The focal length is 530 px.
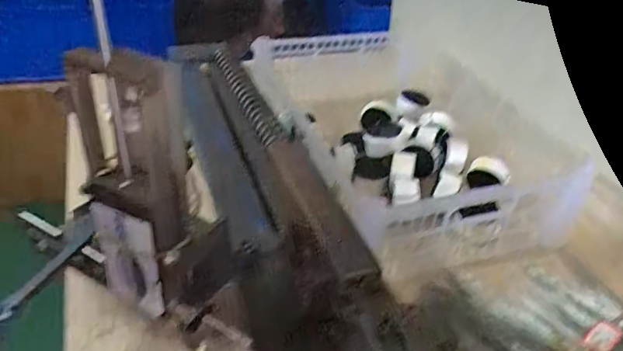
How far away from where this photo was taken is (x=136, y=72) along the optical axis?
30.5cm

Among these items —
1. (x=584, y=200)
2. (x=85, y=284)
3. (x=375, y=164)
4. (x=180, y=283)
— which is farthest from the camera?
(x=375, y=164)

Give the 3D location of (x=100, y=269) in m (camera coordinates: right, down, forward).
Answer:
(-0.183, 0.082, 0.456)

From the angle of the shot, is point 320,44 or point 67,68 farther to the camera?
point 320,44

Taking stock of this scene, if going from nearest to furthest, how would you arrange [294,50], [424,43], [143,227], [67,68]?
[67,68], [143,227], [294,50], [424,43]

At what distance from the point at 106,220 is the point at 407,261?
11.30 inches

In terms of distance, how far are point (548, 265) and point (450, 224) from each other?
16.2 centimetres

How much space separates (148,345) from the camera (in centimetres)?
46.1

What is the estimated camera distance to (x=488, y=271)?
0.577 metres

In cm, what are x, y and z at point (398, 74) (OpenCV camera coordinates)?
(13.4, -15.7, 81.3)

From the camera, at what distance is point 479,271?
57.5 cm

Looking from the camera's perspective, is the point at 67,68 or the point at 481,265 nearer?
the point at 67,68

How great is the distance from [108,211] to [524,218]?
413 mm

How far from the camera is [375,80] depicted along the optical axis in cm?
83.3

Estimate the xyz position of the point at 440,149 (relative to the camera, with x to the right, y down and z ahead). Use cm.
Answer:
(16.3, -3.3, 66.2)

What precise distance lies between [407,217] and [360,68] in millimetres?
372

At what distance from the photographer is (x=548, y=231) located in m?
0.574

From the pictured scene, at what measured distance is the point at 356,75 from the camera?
81.1 cm

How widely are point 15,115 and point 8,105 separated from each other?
10 mm

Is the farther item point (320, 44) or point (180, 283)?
point (320, 44)

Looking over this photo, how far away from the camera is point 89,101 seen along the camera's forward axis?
374 mm

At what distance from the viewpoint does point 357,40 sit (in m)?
0.755

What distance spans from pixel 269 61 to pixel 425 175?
27.2cm
